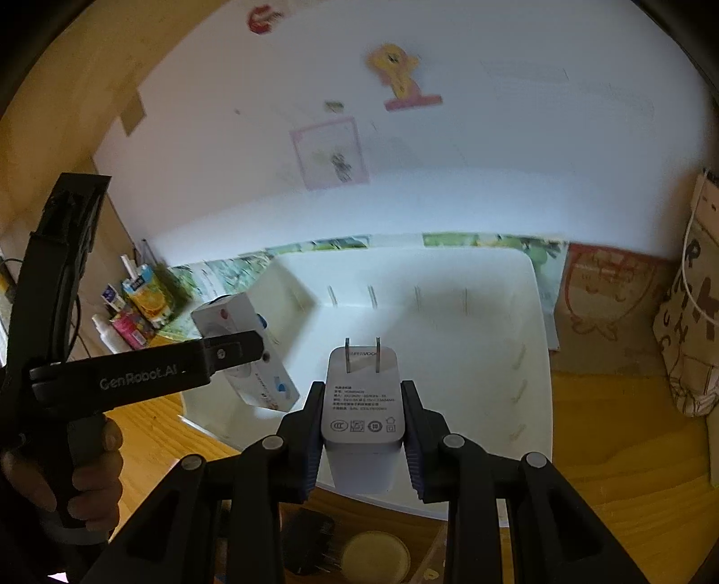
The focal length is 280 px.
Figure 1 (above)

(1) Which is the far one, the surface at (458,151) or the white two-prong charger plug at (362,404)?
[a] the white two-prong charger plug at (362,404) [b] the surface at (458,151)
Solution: b
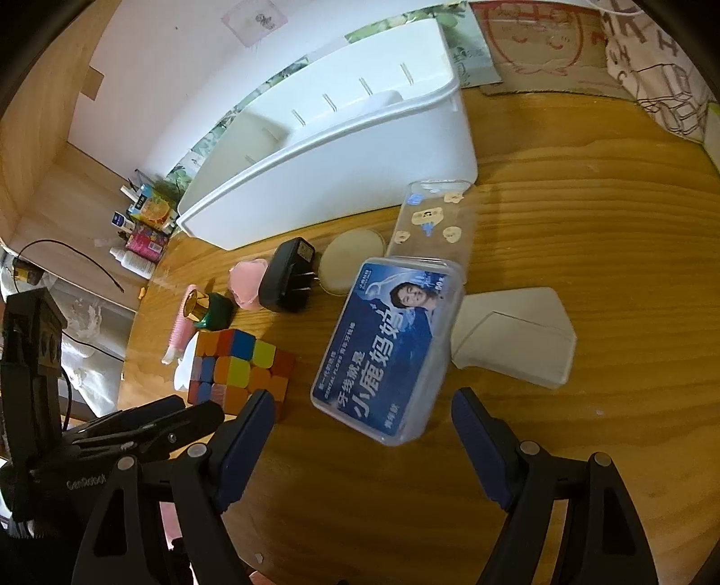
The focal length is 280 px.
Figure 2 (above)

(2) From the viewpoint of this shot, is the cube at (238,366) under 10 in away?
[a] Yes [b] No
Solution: a
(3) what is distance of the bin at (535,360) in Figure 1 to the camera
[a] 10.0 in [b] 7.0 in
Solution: b
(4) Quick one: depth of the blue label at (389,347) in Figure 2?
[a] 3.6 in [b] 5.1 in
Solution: b
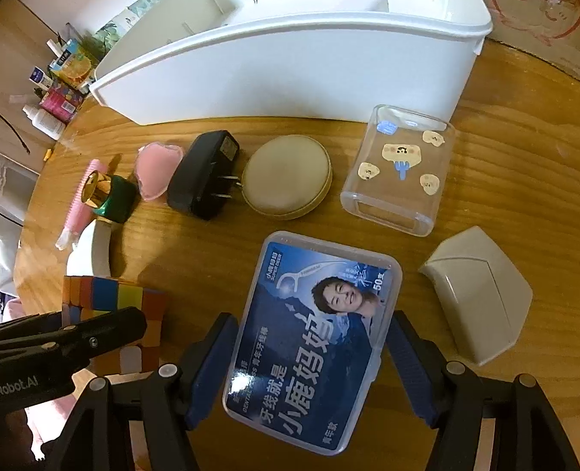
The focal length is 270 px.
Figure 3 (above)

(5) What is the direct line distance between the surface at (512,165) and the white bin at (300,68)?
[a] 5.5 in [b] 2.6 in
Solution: a
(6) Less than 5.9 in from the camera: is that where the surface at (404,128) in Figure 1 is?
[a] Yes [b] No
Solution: b
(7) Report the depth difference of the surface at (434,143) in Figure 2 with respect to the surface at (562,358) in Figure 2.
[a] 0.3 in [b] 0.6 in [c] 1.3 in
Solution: c
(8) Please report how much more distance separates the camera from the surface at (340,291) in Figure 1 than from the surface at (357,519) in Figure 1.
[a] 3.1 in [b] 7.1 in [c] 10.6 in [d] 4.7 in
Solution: b
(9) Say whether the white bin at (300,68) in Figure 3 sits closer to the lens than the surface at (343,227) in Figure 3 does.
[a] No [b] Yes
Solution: b
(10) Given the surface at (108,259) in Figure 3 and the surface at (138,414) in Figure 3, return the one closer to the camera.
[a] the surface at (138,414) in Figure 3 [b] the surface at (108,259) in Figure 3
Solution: a
